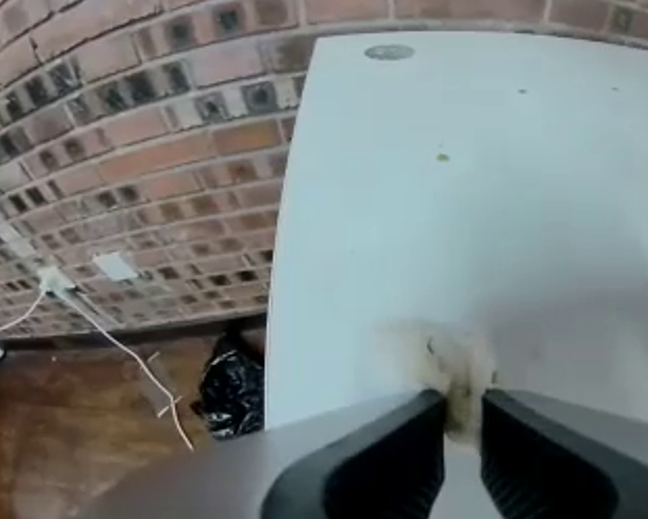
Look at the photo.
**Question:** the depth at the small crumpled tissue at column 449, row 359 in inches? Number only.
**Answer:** 4.2

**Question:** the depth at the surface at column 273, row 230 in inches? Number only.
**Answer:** 28.3

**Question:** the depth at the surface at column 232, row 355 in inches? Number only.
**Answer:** 36.1

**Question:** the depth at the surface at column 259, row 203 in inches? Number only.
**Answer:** 25.9

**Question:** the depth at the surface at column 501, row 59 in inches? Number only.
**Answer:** 11.2

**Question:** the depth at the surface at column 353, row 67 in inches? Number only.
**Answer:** 12.3

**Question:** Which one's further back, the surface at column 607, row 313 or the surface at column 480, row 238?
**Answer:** surface at column 480, row 238

